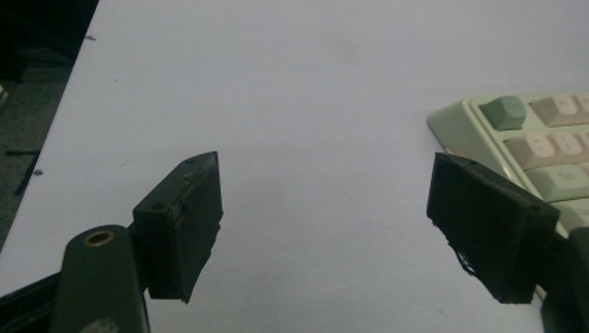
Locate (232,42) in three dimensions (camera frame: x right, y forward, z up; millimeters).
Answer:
(-49, 238, 99)

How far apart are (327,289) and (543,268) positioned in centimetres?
8.3

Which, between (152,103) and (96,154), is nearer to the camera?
(96,154)

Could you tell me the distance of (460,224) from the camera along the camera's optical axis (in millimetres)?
87

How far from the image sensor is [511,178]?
0.154 metres

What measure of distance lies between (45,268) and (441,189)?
15.7 centimetres

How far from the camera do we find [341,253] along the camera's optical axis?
0.144m

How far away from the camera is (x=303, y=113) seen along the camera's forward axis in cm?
20.0

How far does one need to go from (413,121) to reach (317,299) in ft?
0.462

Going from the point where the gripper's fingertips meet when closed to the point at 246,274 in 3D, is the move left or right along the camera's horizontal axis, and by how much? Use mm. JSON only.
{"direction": "left", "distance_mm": 31}

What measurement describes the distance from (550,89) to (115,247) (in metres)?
0.335

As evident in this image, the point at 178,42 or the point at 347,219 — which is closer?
the point at 347,219

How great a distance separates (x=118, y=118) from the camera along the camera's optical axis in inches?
6.90

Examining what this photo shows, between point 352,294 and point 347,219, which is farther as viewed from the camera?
point 347,219

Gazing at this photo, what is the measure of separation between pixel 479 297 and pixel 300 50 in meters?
0.204

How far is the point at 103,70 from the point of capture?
19.9 centimetres

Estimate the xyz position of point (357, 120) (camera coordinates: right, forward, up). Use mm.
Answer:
(43, 203, 32)

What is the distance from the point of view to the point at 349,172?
0.175 metres

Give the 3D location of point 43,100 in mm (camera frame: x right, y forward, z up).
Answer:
(-820, 978, 217)

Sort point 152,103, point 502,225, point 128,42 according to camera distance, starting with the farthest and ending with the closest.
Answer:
point 128,42 → point 152,103 → point 502,225

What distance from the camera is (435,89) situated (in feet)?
0.776

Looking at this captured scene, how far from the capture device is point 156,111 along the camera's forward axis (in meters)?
0.183

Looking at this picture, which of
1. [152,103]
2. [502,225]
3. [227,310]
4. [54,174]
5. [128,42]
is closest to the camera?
[502,225]

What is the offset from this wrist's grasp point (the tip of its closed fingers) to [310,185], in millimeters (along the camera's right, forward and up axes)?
(-1, 54, -8)

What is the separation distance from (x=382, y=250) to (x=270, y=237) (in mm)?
55

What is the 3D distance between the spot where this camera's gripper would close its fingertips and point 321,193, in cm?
5.3

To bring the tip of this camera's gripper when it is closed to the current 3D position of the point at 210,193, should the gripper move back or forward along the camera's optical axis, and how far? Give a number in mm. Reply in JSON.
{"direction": "back", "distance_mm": 24}
